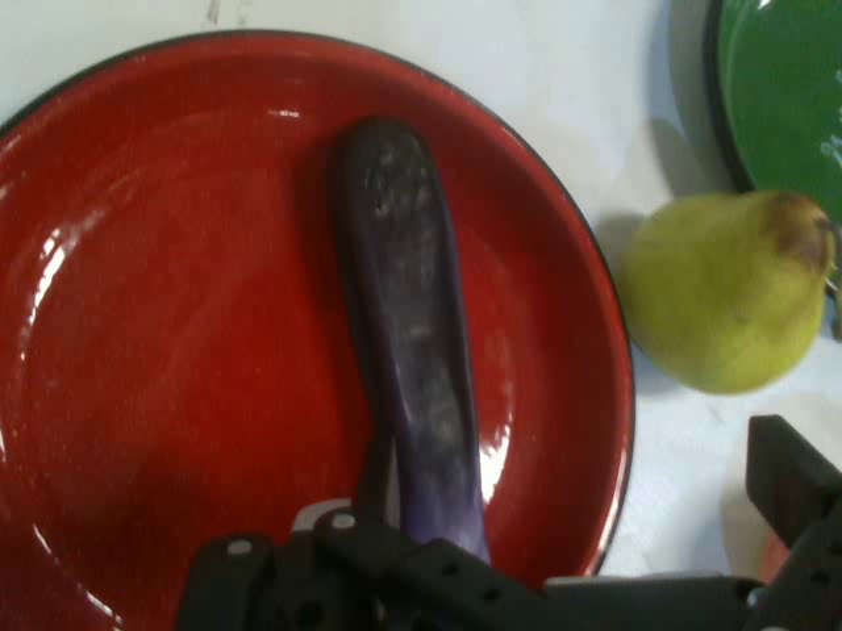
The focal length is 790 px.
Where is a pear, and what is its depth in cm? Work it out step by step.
Location: (724, 272)
Opposite edges: (721, 195), (734, 392)
Span in the image = sqrt((734 - 721)**2 + (392 - 195)**2) = 197 px
Physical span ~ 7.4 cm
Depth = focal length * physical span / span in the image = 790 * 7.4 / 197 = 29.7 cm
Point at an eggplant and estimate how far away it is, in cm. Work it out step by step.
Location: (396, 239)
Opposite edges: (356, 344), (466, 335)
Span in the image = sqrt((466 - 356)**2 + (344 - 335)**2) = 110 px
Physical span ~ 3.9 cm
Depth = focal length * physical span / span in the image = 790 * 3.9 / 110 = 28.0 cm
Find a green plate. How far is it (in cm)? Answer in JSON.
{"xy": [776, 46], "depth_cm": 39.4}
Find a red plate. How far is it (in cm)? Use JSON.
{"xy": [182, 404], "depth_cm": 27.7}
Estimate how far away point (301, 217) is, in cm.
30.1
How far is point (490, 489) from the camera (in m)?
0.305
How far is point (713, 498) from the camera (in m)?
0.336
